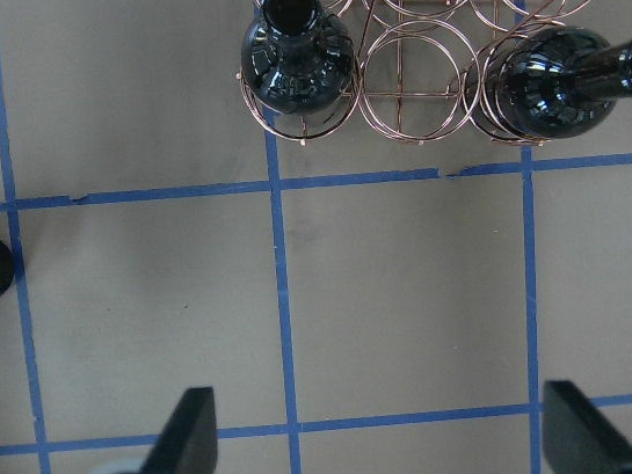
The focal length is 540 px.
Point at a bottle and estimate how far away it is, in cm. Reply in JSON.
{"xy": [298, 46], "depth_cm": 26.4}
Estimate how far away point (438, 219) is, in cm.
51.0
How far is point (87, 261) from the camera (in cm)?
50.5
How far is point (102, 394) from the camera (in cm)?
51.8
